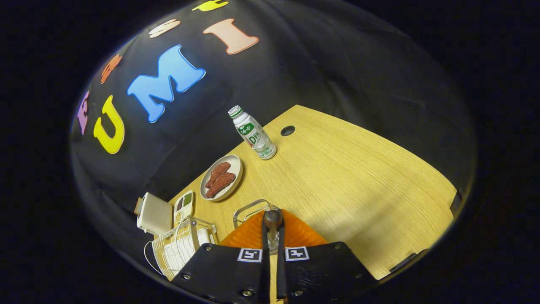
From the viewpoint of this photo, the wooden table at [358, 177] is 22.7 centimetres away.
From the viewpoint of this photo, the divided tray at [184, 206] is 43.6 centimetres away.
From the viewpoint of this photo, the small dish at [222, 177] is 43.1 centimetres away.
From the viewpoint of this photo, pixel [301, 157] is 35.0 centimetres away.
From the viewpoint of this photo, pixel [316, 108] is 69.1 centimetres away.
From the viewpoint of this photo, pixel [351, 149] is 28.3 centimetres away.
